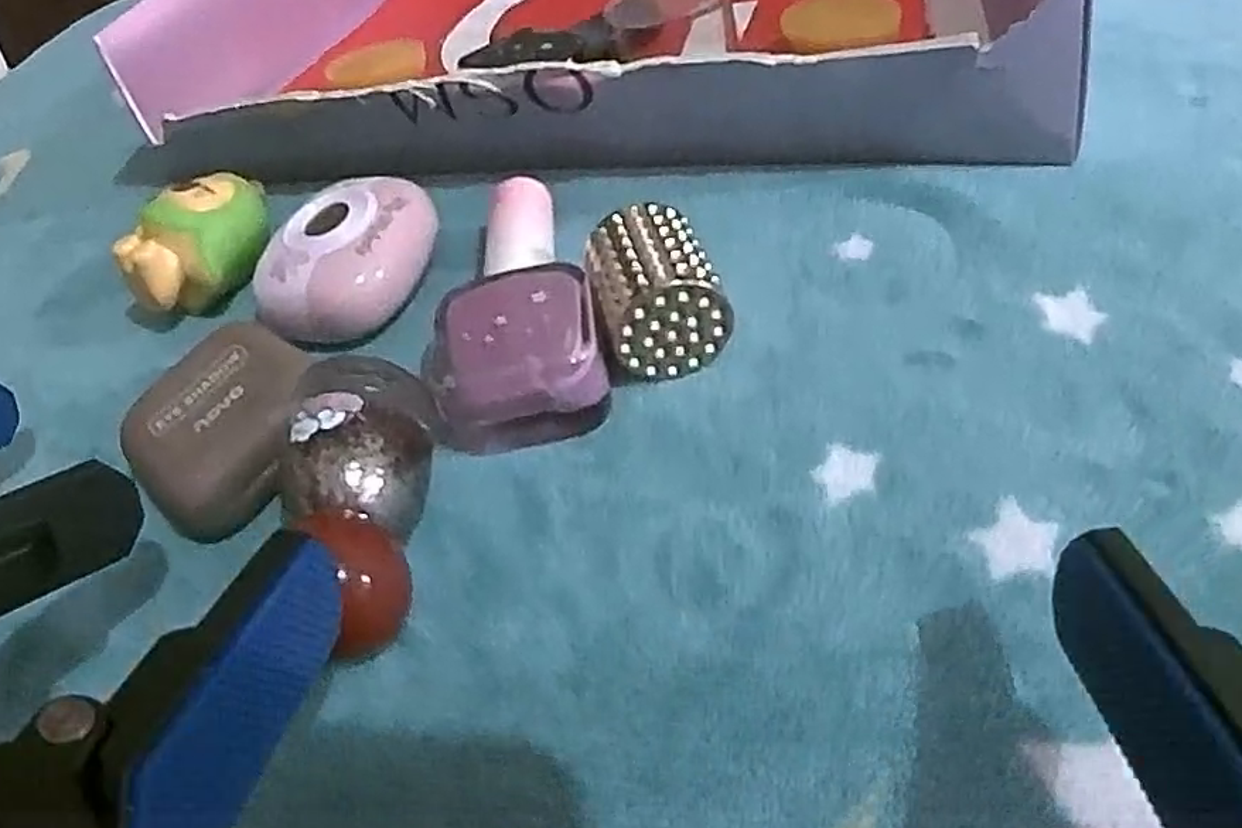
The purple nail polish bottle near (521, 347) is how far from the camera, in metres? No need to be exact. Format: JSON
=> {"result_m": 0.17}
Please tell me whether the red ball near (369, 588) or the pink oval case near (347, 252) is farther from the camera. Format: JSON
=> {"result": "pink oval case"}
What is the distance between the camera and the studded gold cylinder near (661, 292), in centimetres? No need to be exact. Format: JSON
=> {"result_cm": 17}
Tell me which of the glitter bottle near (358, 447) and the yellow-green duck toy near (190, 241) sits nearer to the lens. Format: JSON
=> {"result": "glitter bottle"}
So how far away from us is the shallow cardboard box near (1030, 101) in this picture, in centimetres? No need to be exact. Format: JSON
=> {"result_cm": 20}
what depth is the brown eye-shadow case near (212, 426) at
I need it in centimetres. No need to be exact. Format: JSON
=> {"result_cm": 16}
